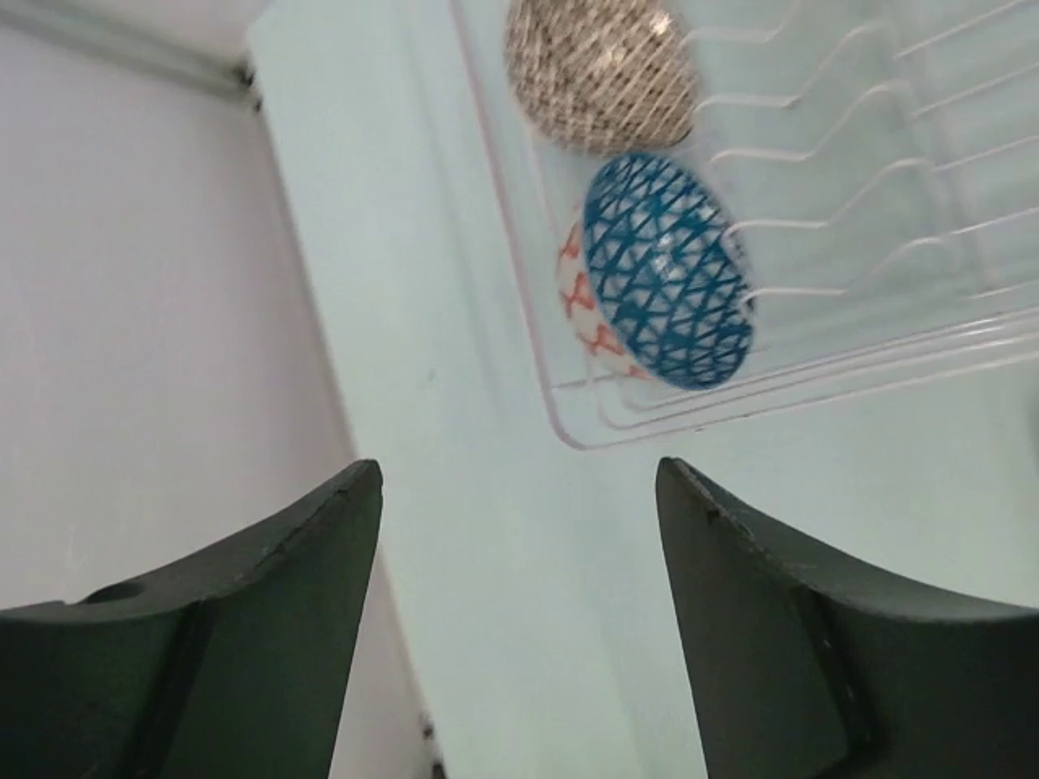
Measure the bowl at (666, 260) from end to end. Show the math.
Real size ≈ 12.1 cm
Edge pixels: (621, 155), (713, 386)
Size in the image = sqrt((713 - 621)^2 + (386 - 155)^2) = 249 px
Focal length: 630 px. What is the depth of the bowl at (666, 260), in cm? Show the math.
Depth = focal length * real size / size in the image = 630 * 12.1 / 249 = 30.6 cm
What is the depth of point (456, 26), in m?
0.46
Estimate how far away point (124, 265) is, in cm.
50.7
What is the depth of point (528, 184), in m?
0.44
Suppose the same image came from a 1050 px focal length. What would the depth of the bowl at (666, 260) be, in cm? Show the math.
Depth = focal length * real size / size in the image = 1050 * 12.1 / 249 = 51.0 cm
